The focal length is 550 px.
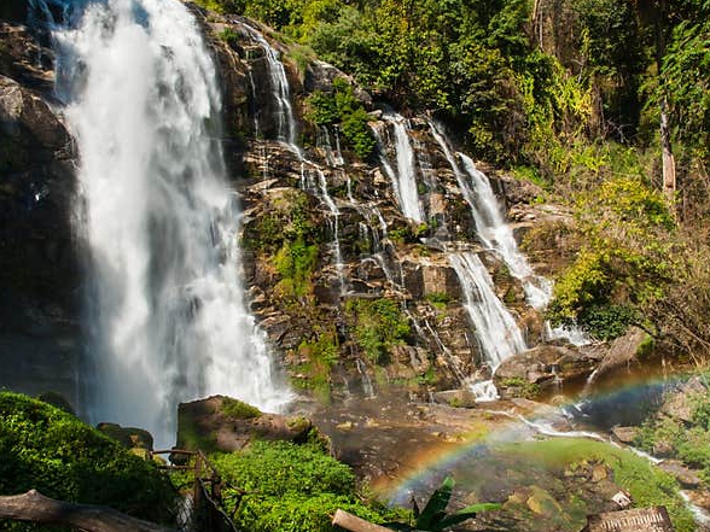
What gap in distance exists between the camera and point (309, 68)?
73.3ft

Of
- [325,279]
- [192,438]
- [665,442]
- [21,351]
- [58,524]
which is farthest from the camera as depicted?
[325,279]

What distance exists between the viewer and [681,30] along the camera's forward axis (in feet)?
31.2

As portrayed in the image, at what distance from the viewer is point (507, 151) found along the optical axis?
81.8 feet

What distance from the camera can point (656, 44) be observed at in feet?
72.5

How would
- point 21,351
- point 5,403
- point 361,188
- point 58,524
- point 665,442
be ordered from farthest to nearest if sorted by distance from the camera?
point 361,188 → point 21,351 → point 665,442 → point 5,403 → point 58,524

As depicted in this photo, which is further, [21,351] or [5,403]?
[21,351]

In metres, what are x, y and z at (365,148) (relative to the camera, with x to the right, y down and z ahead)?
(0.41, -4.31, 20.89)

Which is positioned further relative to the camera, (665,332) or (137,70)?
(137,70)

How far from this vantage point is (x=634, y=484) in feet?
29.0

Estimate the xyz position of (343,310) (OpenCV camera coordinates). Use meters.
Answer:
(-0.32, 1.33, 16.18)

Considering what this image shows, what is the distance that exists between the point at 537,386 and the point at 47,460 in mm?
12690

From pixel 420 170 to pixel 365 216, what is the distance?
4.54 metres

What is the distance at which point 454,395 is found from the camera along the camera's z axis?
13987 millimetres

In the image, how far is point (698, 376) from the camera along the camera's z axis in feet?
34.2

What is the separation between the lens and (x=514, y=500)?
29.1ft

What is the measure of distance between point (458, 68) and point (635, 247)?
14951 mm

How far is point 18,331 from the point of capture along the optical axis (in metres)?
13.7

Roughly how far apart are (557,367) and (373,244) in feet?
22.4

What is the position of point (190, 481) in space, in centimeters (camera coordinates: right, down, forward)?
(-163, 215, 543)

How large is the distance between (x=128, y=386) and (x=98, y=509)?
44.0 feet

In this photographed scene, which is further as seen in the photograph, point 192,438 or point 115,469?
point 192,438

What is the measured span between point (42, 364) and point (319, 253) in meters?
7.86
